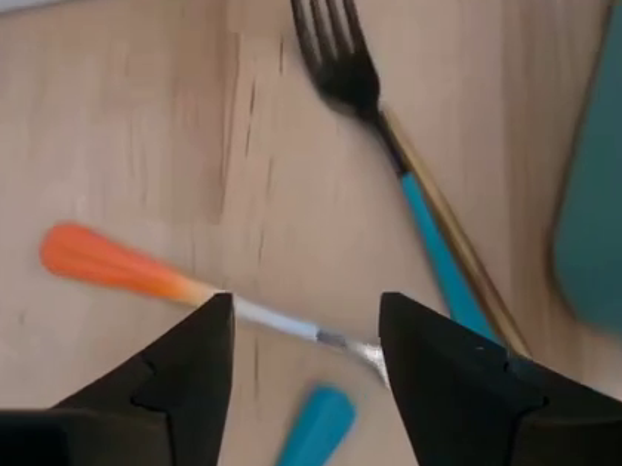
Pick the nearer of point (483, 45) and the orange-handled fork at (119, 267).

orange-handled fork at (119, 267)

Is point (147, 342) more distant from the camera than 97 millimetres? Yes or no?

Yes

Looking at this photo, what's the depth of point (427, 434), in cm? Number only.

8.6

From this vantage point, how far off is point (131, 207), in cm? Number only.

15.7

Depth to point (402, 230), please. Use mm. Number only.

180

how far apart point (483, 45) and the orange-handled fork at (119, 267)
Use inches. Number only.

6.5

